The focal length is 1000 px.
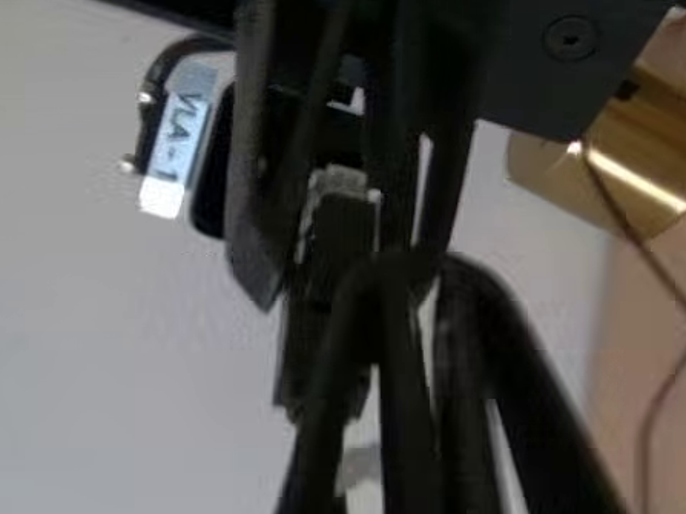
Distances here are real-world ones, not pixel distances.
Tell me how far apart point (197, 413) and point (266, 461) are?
50mm

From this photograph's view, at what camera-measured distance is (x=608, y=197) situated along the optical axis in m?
0.69

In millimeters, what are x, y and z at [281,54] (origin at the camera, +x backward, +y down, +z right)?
(-165, -33, -10)

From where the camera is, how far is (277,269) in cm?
15.1

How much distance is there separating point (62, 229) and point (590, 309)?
0.38m

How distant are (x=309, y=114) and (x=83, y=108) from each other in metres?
0.53

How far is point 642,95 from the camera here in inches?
26.61

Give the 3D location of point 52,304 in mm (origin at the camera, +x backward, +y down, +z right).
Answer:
(-588, 28, -171)

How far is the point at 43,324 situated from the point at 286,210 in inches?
18.21

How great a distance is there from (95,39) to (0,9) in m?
0.06

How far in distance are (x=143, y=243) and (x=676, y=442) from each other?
348 millimetres

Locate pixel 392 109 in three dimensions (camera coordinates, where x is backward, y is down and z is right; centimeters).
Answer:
(-16.6, -2.4, 0.8)

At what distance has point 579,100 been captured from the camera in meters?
0.22

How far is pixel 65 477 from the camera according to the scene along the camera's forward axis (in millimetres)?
547

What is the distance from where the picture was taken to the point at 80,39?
68.0 cm

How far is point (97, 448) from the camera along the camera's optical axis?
56.0cm

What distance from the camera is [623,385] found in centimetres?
66.9

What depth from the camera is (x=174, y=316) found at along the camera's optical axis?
2.011 feet

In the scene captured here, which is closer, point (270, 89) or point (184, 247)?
point (270, 89)
